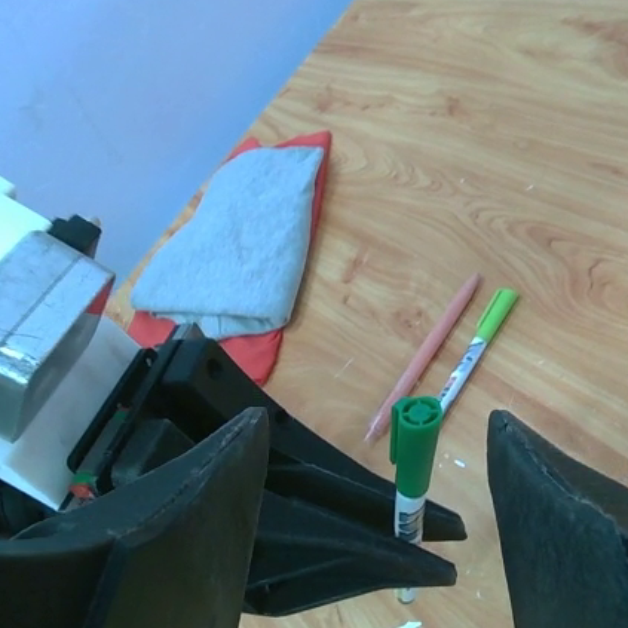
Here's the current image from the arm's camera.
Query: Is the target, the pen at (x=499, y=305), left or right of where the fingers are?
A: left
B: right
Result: B
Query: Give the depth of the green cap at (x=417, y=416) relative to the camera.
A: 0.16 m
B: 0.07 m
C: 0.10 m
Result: A
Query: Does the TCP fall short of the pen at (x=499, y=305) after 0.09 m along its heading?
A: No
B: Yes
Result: B
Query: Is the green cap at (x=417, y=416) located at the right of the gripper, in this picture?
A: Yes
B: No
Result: A
